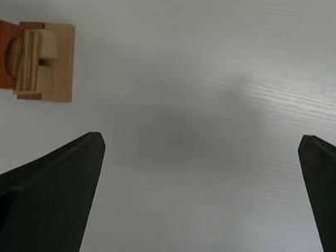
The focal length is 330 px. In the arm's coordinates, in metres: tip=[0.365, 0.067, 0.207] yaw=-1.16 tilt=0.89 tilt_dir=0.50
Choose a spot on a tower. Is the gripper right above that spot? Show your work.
Tower: at (19, 58)
Going straight down, the gripper lands at: (222, 121)
Offset right in the image ~ -0.190 m
Offset up in the image ~ 0.064 m
Image right, in the arm's axes = (cos(yaw), sin(yaw)) = (cos(-1.16), sin(-1.16)) = (0.399, -0.917)
Image up, in the arm's axes = (-sin(yaw), cos(yaw)) = (0.917, 0.399)
Move = offset right * image right + offset up * image up = -0.190 * (0.399, -0.917) + 0.064 * (0.917, 0.399) = (-0.017, 0.200) m
New position = tip + move = (0.365, 0.067) + (-0.017, 0.200) = (0.348, 0.267) m
Length of the move = sqrt((-0.017)**2 + 0.200**2) = 0.201 m
Lined up (within 0.02 m)? 0.201 >= 0.02, so no
